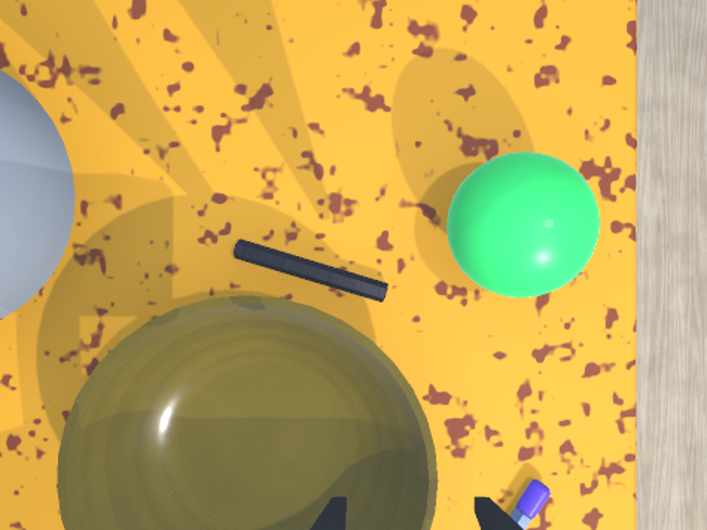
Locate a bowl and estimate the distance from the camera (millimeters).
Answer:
(244,438), 189 millimeters

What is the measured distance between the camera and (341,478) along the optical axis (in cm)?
19.0

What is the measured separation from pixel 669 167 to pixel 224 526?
892 millimetres

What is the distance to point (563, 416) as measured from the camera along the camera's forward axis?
19.3 cm

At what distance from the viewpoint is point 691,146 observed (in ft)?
2.645

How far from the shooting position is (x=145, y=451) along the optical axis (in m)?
0.182

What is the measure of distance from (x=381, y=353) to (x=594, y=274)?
0.095 metres

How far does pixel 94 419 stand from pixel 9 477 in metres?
0.064

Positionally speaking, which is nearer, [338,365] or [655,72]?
[338,365]

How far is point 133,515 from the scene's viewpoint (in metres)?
0.177

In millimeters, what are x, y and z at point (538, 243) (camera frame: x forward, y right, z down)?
(141, 54, -6)

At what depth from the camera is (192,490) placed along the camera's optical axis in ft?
0.623

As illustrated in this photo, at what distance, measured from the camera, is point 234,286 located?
19.0 centimetres

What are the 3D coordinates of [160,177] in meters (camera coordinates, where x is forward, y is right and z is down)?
(0.187, -0.074, -0.033)

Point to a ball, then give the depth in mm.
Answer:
(523, 224), 141 mm

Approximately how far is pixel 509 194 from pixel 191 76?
12.7 centimetres

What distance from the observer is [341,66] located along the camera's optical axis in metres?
0.185

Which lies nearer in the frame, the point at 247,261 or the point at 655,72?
the point at 247,261

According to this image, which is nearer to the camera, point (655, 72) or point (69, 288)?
point (69, 288)
